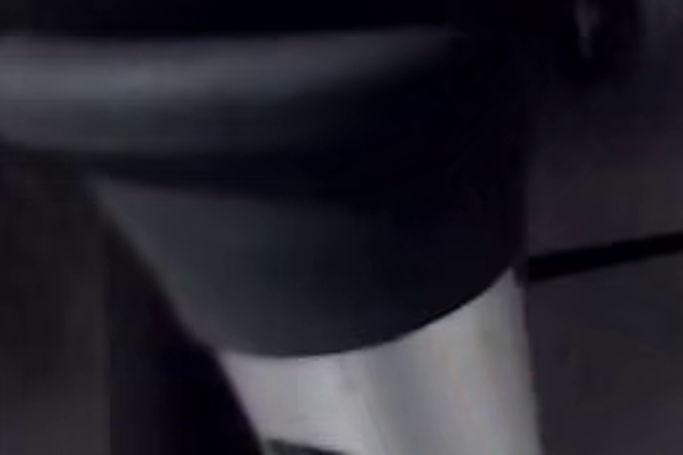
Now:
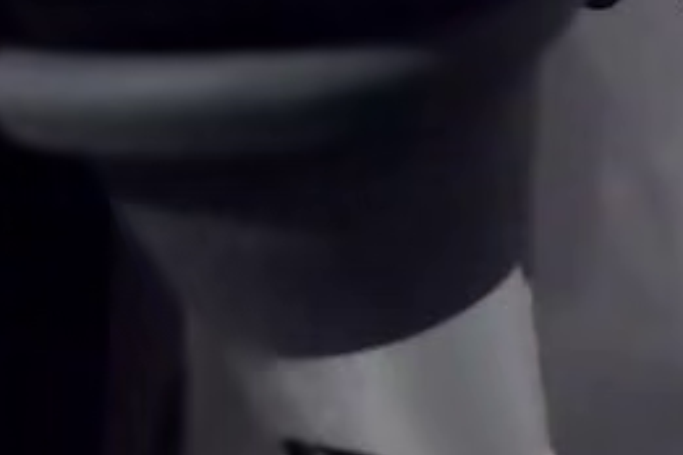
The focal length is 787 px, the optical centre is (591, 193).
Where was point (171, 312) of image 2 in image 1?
on the gripper
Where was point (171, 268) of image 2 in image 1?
on the gripper
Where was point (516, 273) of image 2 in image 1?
on the gripper
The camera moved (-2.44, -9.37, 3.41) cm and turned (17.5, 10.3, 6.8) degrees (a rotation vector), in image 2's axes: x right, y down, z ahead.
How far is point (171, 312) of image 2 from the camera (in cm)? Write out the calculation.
Match in image 1: it moves with the camera, so can't triangulate
Estimated depth ≈ 9.2 cm
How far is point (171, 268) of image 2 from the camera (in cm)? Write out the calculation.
Match in image 1: it moves with the camera, so can't triangulate
Estimated depth ≈ 6.3 cm
